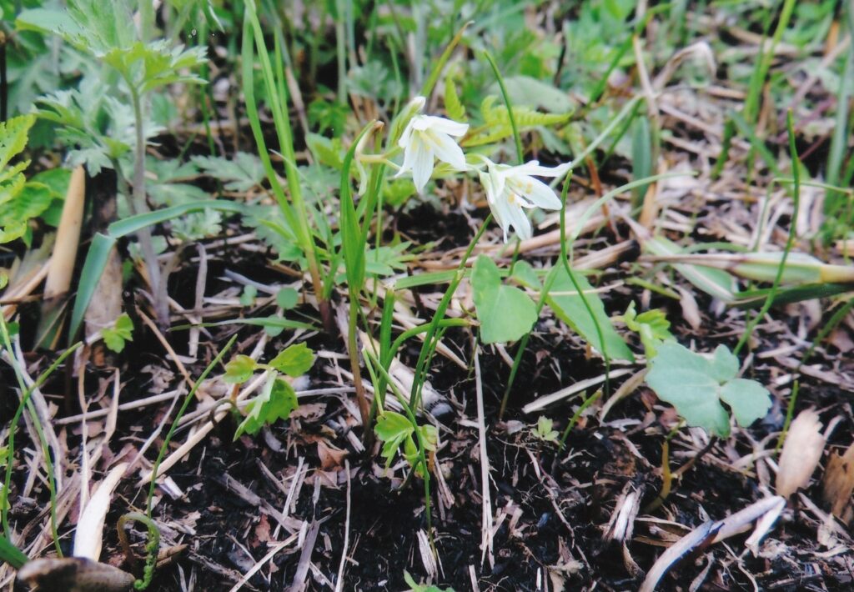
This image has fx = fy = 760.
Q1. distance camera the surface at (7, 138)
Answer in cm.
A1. ~18.2 centimetres.

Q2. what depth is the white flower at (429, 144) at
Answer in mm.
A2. ~167 millimetres.

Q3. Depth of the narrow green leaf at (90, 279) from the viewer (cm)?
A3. ~18.8 centimetres.

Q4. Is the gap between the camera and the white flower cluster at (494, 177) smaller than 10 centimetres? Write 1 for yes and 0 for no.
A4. 0

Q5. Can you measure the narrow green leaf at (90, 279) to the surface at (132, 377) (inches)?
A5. ~1.4 inches.

